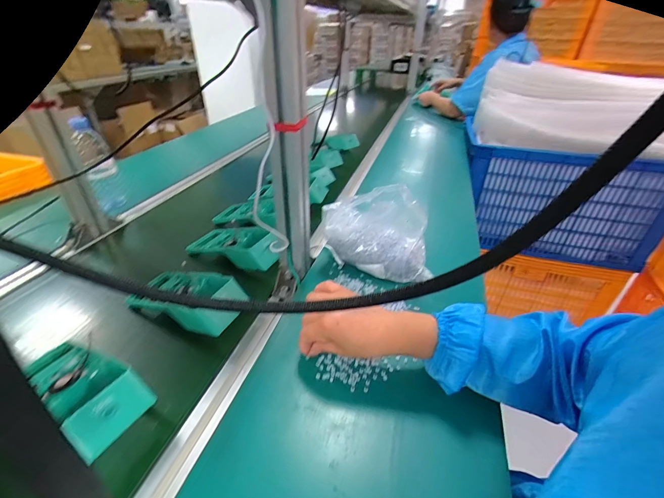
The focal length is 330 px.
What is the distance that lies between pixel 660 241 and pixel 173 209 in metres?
1.514

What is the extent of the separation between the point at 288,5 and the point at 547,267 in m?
1.282

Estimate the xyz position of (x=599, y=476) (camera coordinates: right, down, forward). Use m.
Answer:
(0.156, 0.133, 0.190)

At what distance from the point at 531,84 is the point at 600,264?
2.244 ft

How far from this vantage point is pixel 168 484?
0.319m

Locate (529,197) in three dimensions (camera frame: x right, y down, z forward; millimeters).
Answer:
(691, -179, 1138)

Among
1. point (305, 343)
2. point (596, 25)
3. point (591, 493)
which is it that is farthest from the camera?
point (596, 25)

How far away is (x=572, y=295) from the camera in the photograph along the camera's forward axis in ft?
4.132

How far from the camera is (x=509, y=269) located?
1.293 meters

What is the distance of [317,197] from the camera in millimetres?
797

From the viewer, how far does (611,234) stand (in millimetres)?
1106

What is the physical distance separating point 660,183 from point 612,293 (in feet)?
1.428

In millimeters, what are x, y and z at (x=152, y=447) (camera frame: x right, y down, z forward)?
(-196, 216, 355)

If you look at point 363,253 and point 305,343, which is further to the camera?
point 363,253

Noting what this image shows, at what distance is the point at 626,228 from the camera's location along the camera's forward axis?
3.546 feet

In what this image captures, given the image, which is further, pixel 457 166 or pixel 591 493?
pixel 457 166

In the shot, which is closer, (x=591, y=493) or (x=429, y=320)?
(x=591, y=493)

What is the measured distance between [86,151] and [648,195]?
5.074 feet

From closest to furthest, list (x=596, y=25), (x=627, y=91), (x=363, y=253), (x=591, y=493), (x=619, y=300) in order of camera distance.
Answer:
(x=591, y=493) → (x=363, y=253) → (x=627, y=91) → (x=619, y=300) → (x=596, y=25)

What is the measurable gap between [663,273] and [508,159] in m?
0.662

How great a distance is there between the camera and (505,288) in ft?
4.379

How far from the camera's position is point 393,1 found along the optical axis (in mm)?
1204

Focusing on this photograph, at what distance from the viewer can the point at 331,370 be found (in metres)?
0.414
